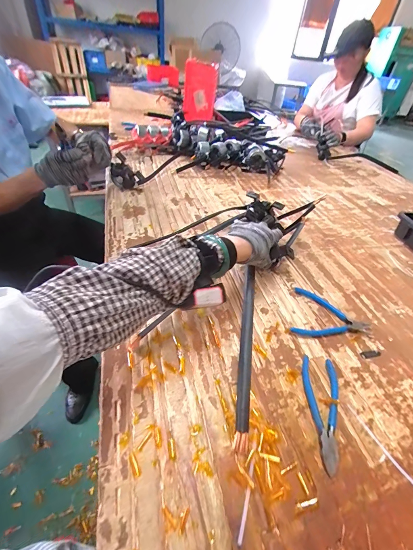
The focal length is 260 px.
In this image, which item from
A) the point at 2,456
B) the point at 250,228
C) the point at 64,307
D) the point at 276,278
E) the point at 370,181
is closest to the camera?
the point at 64,307

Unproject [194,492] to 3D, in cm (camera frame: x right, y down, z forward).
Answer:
(-1.4, 24.1, 29.0)

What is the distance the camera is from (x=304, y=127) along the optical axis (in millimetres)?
1379

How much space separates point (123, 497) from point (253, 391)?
198mm

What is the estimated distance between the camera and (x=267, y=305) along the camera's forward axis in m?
0.508

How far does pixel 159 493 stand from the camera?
0.286 m

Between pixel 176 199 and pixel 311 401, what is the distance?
63.6 cm

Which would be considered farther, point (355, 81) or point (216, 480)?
point (355, 81)

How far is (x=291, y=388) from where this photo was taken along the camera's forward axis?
386 millimetres

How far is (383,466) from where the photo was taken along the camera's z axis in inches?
12.68

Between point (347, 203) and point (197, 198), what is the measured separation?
19.52 inches

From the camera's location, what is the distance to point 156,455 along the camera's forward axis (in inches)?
12.25

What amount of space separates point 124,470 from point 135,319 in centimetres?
17.4

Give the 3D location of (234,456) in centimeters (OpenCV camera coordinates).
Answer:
(3.3, 22.0, 31.7)

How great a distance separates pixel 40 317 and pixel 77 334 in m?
0.033

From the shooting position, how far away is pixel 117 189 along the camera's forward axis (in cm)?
80.7

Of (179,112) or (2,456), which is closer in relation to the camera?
(2,456)

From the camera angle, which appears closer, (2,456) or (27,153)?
(27,153)

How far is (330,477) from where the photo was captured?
309 millimetres

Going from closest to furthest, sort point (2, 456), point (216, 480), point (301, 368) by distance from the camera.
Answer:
point (216, 480) < point (301, 368) < point (2, 456)

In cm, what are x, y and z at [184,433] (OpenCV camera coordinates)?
(-2.8, 20.1, 33.2)

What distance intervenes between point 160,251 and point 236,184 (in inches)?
26.81

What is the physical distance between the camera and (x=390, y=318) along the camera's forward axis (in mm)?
504
